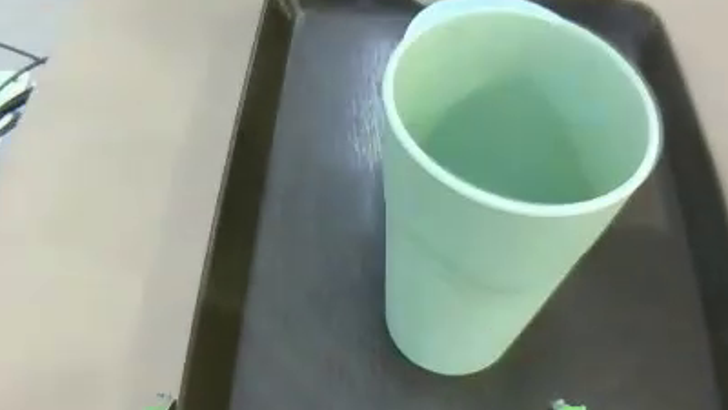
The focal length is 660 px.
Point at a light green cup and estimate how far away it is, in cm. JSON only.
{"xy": [521, 130], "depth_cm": 25.1}
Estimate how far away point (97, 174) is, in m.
0.377
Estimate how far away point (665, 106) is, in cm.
40.1
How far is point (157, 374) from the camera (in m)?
0.310
